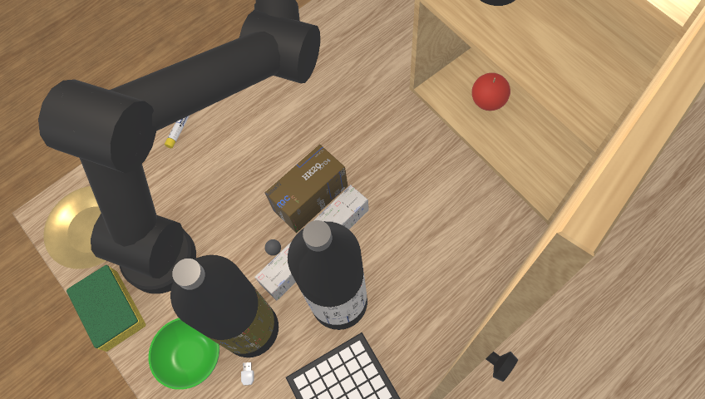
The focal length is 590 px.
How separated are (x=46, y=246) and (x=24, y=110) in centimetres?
151.5

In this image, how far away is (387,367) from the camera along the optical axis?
34.15 inches

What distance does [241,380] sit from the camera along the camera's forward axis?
0.865 m

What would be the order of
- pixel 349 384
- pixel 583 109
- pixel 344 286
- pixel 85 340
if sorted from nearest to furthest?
pixel 344 286 → pixel 583 109 → pixel 349 384 → pixel 85 340

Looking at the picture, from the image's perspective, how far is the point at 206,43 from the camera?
7.508 feet

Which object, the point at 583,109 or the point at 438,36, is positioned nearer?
the point at 583,109

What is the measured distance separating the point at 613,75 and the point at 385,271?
0.429m

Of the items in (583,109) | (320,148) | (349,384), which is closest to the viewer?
(583,109)

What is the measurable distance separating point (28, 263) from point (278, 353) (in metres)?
1.458

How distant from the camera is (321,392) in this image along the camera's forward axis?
2.774 feet

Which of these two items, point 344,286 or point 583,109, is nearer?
point 344,286

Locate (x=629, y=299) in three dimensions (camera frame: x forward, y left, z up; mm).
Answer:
(887, -419, -151)

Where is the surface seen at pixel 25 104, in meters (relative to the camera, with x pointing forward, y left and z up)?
(2.224, 1.240, 0.361)

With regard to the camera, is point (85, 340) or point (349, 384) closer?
point (349, 384)

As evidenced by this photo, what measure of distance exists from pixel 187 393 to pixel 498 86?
686mm

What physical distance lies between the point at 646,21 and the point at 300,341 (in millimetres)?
645

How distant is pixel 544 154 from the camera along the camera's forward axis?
0.978 meters

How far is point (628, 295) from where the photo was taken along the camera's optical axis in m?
0.889

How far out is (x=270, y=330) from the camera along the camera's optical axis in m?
0.846

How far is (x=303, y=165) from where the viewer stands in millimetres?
922

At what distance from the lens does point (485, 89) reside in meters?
0.971

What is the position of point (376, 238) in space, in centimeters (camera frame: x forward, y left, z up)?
(94.8, -3.8, -6.2)

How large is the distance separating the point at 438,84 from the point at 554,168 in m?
0.249
